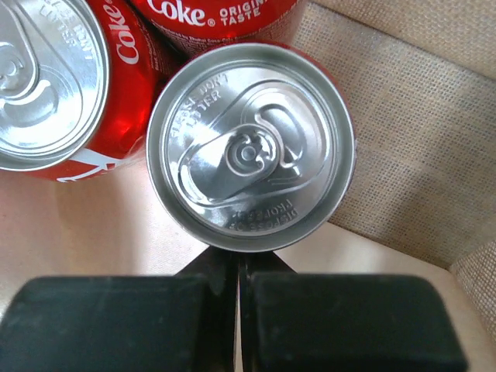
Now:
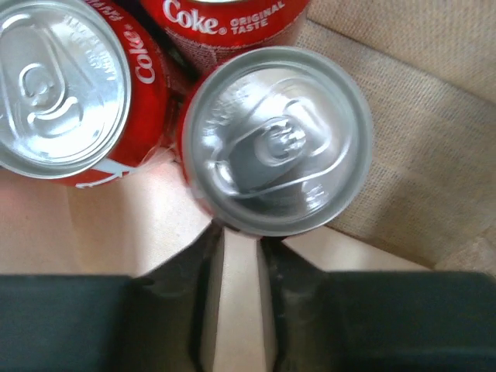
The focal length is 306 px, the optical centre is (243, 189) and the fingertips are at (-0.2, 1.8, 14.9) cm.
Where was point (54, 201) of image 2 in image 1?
[38, 196]
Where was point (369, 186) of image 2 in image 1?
[379, 181]
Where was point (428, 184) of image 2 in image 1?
[444, 179]
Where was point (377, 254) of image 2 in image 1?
[389, 254]
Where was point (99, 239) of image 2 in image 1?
[94, 237]
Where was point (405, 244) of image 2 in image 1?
[418, 243]
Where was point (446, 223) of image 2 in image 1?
[462, 221]
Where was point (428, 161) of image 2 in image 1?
[444, 154]
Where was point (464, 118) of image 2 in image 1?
[485, 108]
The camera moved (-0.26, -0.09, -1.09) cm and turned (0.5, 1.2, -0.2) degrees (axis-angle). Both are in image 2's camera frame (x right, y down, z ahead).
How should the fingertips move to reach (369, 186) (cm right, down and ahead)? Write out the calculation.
Match in image 1: (379, 181)
Lens distortion: small
Without the rotation = (379, 181) rotated by (-0.5, -1.2, 0.2) degrees = (371, 184)
Disparity in x = 371 - 369 = 2 px, too small to triangulate
Estimated depth ≈ 20.1 cm
Right of the camera = (x - centre x) * depth / focal length = (369 - 243) * 20.1 / 306 = 8.3 cm
Down from the camera = (y - centre y) * depth / focal length = (186 - 189) * 20.1 / 306 = -0.2 cm
From the fingertips = (right, down, depth) - fingertips = (8.3, -0.2, 20.1) - (-0.2, 1.8, 14.9) = (8.5, -2.0, 5.2) cm
Between the fingers? no
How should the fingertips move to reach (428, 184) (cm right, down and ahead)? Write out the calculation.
Match in image 1: (444, 179)
Lens distortion: small
Without the rotation = (444, 179) rotated by (-0.5, -1.2, 0.2) degrees = (435, 182)
Disparity in x = 435 - 428 = 7 px, too small to triangulate
Estimated depth ≈ 19.8 cm
Right of the camera ≈ 12.1 cm
Down from the camera ≈ -0.4 cm
From the fingertips = (right, down, depth) - fingertips = (12.1, -0.4, 19.8) - (-0.2, 1.8, 14.9) = (12.3, -2.2, 4.9) cm
Between the fingers? no
